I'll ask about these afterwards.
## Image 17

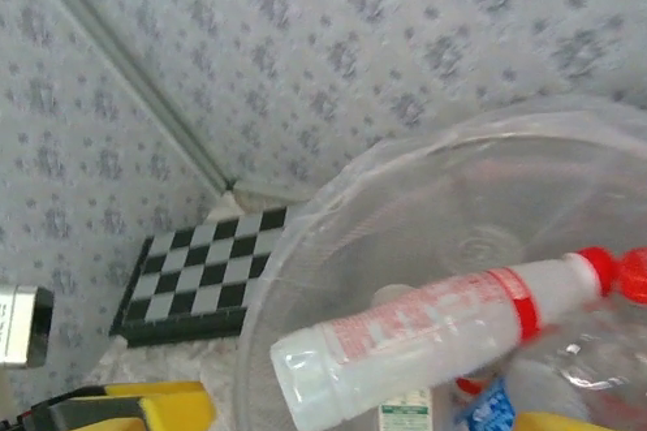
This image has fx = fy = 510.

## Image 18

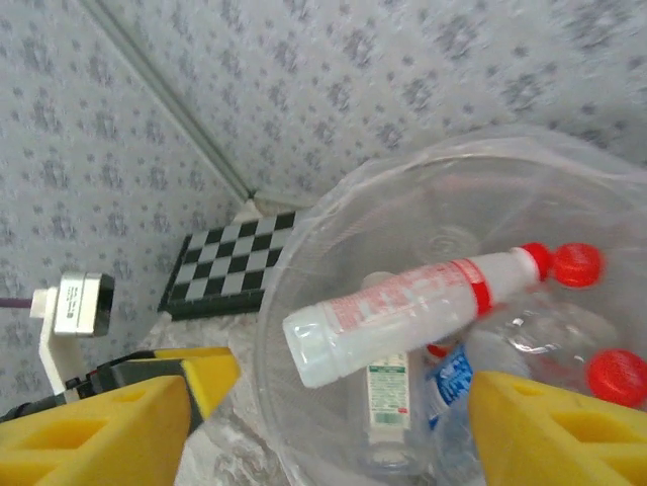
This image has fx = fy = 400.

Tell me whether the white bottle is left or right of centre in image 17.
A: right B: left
A
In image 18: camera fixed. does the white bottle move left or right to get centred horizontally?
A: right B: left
B
